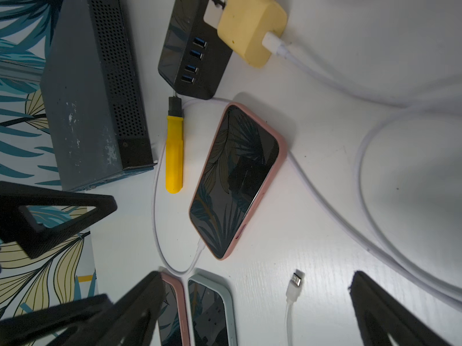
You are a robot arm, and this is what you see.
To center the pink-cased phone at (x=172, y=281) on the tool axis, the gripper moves 126 mm to the left and 178 mm down.
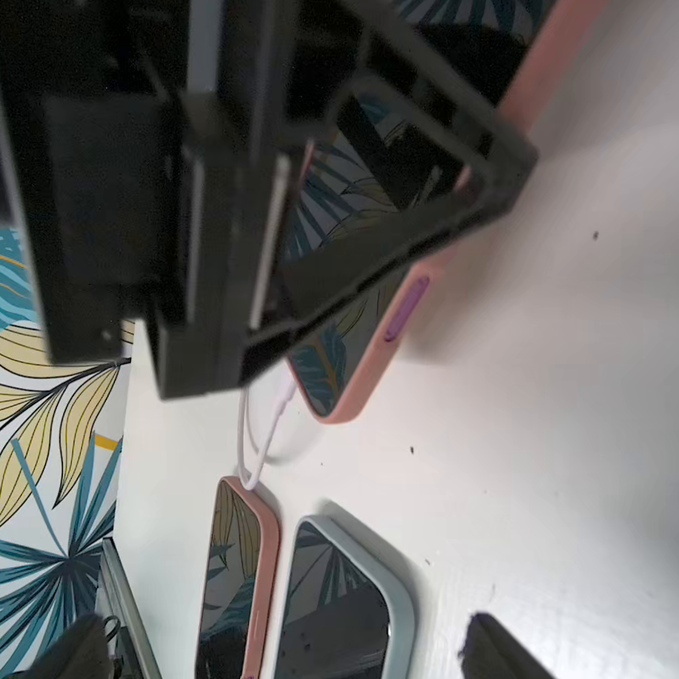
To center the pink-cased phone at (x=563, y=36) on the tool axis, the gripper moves 51 mm to the right and 102 mm up.
